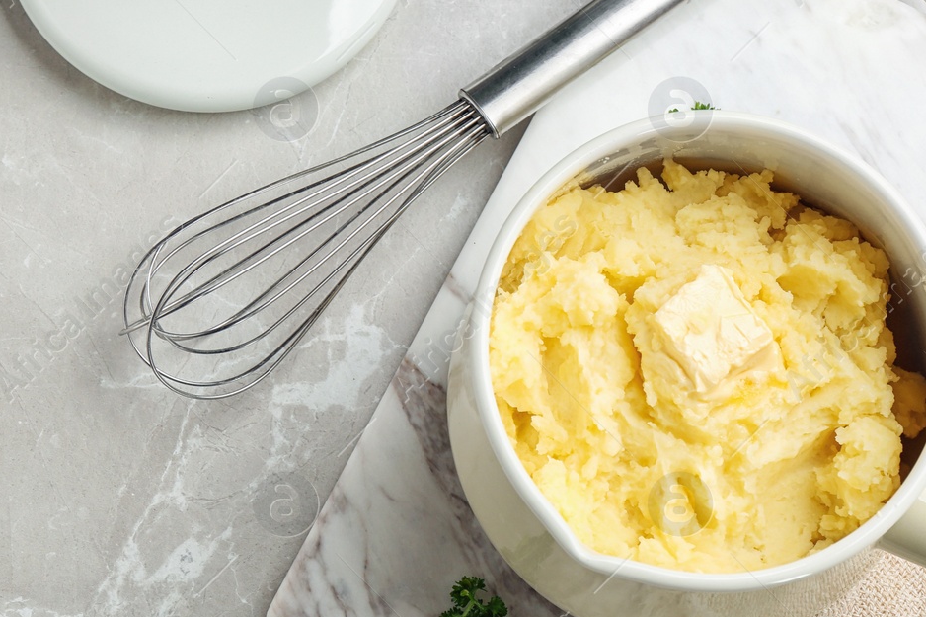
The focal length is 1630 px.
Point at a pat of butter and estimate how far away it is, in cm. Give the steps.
Pixel: (713, 332)
Edge pixels: (675, 292), (751, 371)
Size in pixels = √((751 - 675)² + (371 - 292)²) = 110 px
Actual size ≈ 3.6 cm
Depth = focal length × actual size / size in pixels = 1630 × 3.6 / 110 = 53.3 cm
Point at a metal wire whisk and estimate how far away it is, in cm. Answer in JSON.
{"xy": [359, 196], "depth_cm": 66.5}
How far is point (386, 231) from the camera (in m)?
0.659
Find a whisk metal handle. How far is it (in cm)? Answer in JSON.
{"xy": [604, 26], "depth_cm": 64.0}
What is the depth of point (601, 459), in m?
0.536
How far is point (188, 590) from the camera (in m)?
0.657
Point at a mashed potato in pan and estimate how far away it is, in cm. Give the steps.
Pixel: (702, 371)
Edge pixels: (509, 258), (898, 485)
Size in pixels = √((898 - 509)² + (485 - 258)²) = 450 px
Actual size ≈ 15.0 cm
Depth = focal length × actual size / size in pixels = 1630 × 15.0 / 450 = 54.3 cm
